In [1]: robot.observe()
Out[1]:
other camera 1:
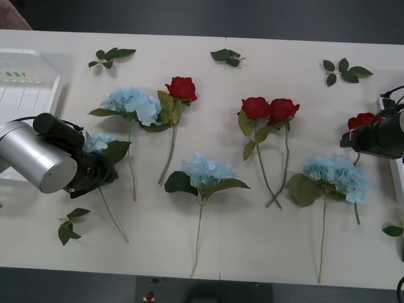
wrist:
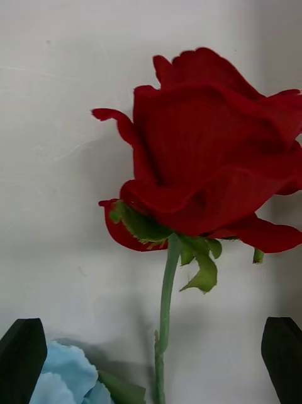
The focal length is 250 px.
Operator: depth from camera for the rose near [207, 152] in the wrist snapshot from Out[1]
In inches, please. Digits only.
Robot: 2.7
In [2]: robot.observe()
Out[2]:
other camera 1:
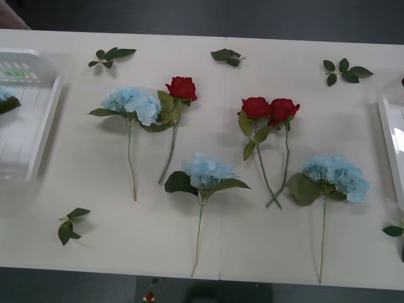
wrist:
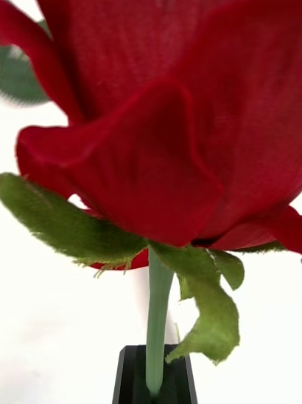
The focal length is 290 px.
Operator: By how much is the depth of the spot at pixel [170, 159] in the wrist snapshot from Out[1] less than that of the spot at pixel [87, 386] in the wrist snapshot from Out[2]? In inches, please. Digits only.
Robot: 6.9
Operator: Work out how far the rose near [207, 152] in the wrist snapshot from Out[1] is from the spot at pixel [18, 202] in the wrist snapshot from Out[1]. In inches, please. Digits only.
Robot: 4.4
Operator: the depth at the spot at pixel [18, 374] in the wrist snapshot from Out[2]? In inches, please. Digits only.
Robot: 9.7
